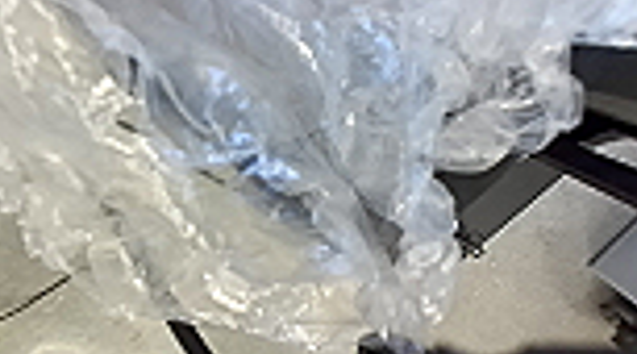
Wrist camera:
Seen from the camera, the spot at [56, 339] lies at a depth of 2.7ft.
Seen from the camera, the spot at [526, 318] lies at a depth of 4.1ft.
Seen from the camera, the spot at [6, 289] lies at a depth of 2.5ft.
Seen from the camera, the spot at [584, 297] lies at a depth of 4.3ft.
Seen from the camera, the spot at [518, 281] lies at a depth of 3.8ft.
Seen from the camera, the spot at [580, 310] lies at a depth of 4.3ft.
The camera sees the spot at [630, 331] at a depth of 4.1ft.
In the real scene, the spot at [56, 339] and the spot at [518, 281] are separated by 4.1ft, point to point.
